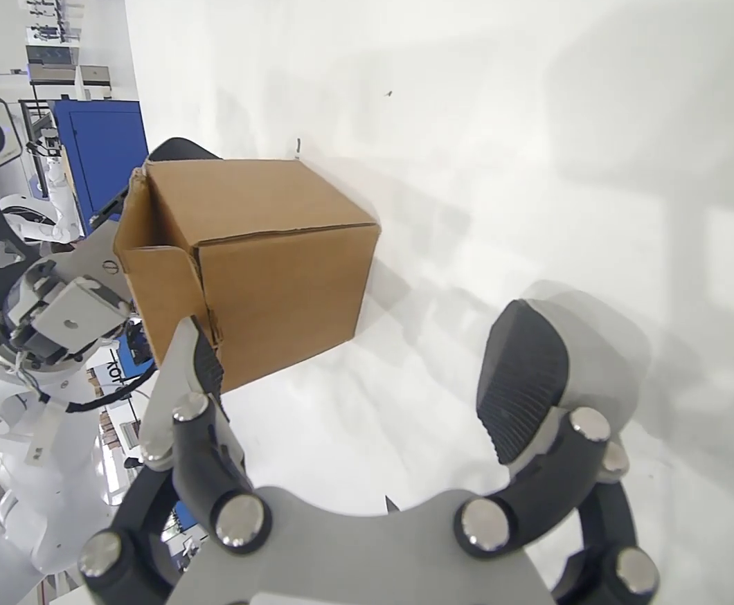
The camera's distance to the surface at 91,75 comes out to 360.8 centimetres.
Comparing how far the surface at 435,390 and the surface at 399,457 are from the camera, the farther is the surface at 399,457.
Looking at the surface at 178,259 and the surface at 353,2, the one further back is the surface at 353,2.
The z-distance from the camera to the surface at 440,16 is 11.2 centimetres.
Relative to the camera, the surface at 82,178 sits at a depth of 89.7 centimetres.
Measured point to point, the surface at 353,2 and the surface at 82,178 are 113.8 centimetres apart.
